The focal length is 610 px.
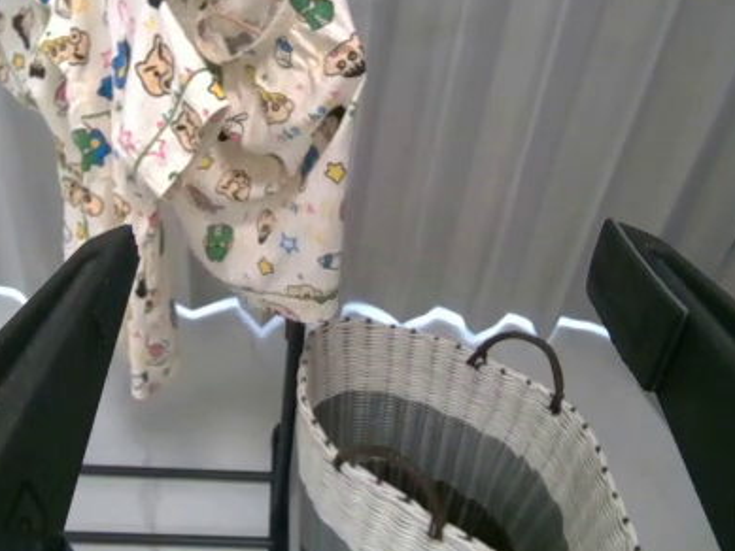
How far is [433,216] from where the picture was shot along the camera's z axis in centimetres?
149.1

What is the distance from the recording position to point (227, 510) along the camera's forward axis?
1.113m

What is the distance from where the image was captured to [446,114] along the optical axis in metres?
1.337

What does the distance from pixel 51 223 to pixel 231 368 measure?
21.33 inches

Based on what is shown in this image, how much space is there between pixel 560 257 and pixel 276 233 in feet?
3.606

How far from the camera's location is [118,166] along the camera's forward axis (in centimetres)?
59.4

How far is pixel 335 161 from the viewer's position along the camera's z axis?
61.7cm

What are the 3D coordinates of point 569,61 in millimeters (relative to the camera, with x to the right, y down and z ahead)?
(424, -455, 1307)

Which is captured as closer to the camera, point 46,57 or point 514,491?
point 46,57

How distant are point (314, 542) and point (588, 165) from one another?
1.058 meters

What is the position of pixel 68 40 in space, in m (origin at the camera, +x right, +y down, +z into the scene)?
(-0.304, -0.240, 0.587)

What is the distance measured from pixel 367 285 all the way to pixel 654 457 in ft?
2.539

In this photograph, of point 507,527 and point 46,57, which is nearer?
point 46,57

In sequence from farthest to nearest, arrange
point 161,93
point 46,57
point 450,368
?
point 450,368, point 46,57, point 161,93

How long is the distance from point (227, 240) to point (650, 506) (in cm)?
110.3

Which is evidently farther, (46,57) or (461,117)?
(461,117)

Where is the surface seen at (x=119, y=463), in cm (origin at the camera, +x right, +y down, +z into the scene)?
(-47.5, 35.9, 114.2)

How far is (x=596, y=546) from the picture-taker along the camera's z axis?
783 mm

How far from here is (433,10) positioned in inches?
47.17

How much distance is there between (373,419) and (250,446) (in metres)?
0.319

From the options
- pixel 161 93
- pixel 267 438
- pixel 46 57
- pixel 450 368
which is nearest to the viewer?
pixel 161 93

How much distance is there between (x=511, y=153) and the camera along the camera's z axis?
4.646 ft

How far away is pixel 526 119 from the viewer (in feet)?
4.503
